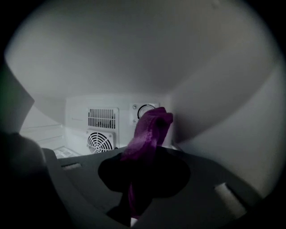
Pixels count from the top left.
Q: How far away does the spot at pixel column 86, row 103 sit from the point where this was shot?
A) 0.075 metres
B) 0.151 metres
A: B
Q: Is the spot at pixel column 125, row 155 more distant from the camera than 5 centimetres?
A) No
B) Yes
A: B
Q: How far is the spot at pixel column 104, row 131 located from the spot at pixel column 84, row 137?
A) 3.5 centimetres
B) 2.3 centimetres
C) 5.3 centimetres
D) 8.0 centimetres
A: D
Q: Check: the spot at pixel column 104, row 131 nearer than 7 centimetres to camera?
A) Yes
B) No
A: B
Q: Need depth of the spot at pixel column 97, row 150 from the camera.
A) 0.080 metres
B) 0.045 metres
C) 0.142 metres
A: C
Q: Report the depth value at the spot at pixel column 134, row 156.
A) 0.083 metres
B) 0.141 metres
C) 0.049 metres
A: A
